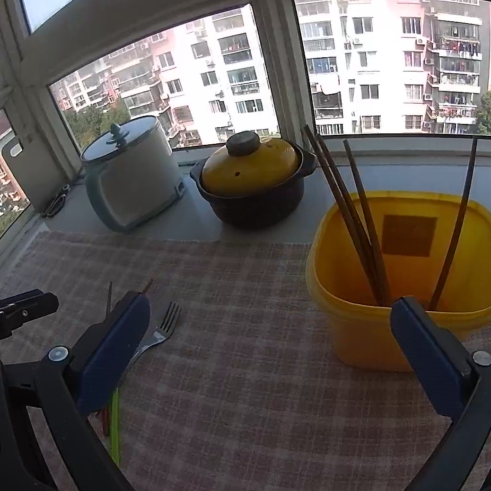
Question: To get the yellow tub at x=477, y=290 to the yellow lid at x=248, y=164, which way does it have to go in the frame: down or up?
Options: up | down
Answer: up

Question: Using the yellow tub at x=477, y=290 as the baseline, is the fork at x=164, y=331 farther from the camera or closer to it?
Options: closer | farther
Answer: farther

Question: Using the yellow lid at x=248, y=164 as the anchor, say whether the fork at x=164, y=331 is right or left of it in the image.
Options: left | right
Answer: left

Question: Given that the yellow tub at x=477, y=290 won't move, must the yellow lid at x=248, y=164 go left or right to reach it?
Options: left | right
Answer: right

Question: With the yellow lid at x=248, y=164 as the destination, does the yellow tub at x=477, y=290 travel closer to the camera or farther from the camera?
Options: farther | closer
Answer: farther

Question: For the yellow lid at x=248, y=164 to reach the fork at x=164, y=331, which vertical direction in the image does it need to move?
Options: down | up
Answer: down

